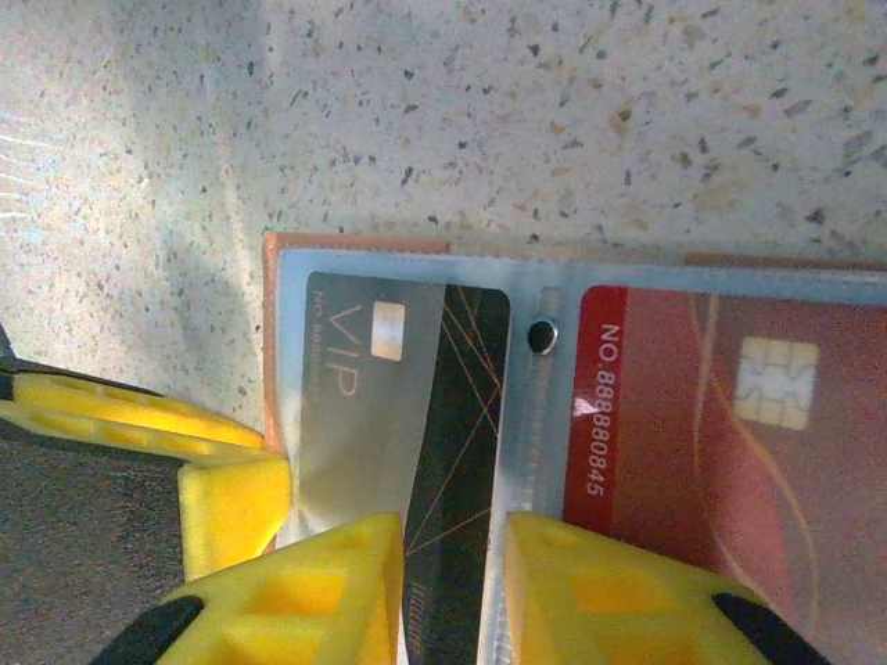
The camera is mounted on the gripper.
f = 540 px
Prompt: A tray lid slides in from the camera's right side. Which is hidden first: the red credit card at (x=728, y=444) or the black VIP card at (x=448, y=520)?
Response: the red credit card

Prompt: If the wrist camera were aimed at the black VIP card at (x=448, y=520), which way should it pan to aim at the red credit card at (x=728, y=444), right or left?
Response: right

